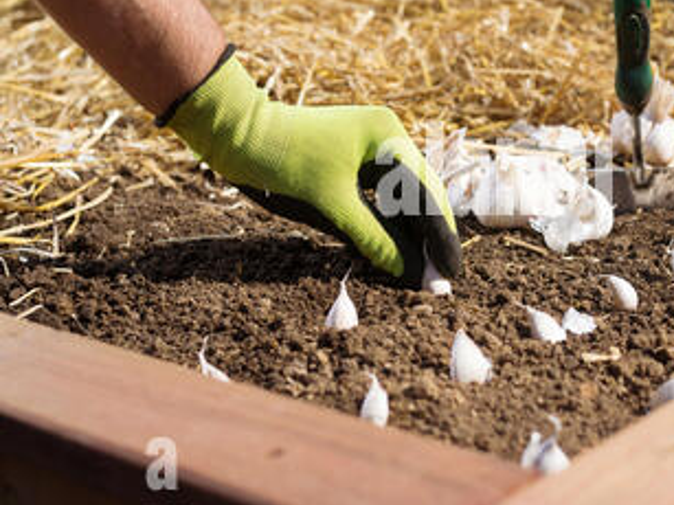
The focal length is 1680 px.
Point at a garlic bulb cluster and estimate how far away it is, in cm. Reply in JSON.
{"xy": [578, 220], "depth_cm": 102.3}
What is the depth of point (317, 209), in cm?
95.7
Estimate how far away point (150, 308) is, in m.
0.936
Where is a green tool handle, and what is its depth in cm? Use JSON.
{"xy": [633, 5], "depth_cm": 95.8}
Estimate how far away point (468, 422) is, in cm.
81.1
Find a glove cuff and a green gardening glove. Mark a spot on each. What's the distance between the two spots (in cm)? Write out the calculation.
Glove cuff: pixel (192, 91), depth ≈ 92.5 cm
Green gardening glove: pixel (323, 170), depth ≈ 95.7 cm
Difference in the image plane ≈ 8.1 cm
Depth difference = 95.7 − 92.5 = 3.2 cm
Total distance = √(difference in the image plane² + depth difference²) = √(8.1² + 3.2²) = 8.7 cm
